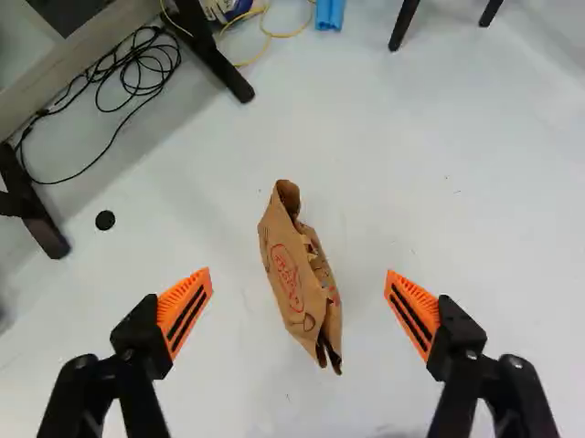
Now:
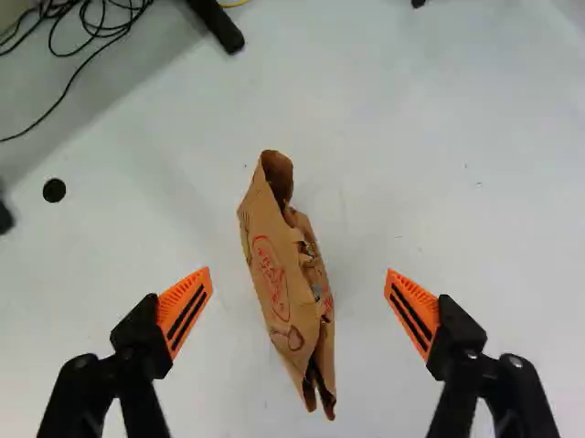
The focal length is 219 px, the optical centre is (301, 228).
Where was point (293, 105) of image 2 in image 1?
[297, 139]
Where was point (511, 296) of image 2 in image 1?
[501, 289]
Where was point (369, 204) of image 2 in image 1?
[366, 216]
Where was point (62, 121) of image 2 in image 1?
[110, 164]
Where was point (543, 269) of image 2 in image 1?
[528, 264]
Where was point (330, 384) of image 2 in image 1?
[336, 348]
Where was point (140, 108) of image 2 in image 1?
[173, 150]
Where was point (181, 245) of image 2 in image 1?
[210, 259]
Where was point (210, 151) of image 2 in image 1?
[231, 181]
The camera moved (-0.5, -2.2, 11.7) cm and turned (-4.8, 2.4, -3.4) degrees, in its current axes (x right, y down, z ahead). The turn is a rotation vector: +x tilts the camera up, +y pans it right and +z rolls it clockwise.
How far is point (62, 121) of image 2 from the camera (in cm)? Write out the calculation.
In image 1: (110, 164)
Lens distortion: too large to triangulate
Depth ≈ 64.3 cm
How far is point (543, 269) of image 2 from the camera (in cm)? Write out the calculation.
In image 1: (528, 264)
Lens distortion: too large to triangulate
Depth ≈ 64.1 cm
